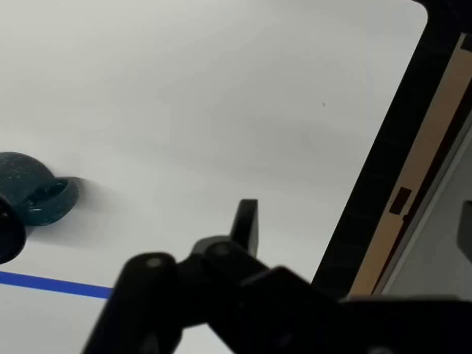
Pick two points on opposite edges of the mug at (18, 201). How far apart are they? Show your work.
True span ≈ 12.1 cm
Edges: (18, 153), (18, 253)
Span in pixels = 253 - 153 = 100 px
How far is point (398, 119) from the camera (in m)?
1.398
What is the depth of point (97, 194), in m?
0.495
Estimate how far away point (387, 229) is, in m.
1.615
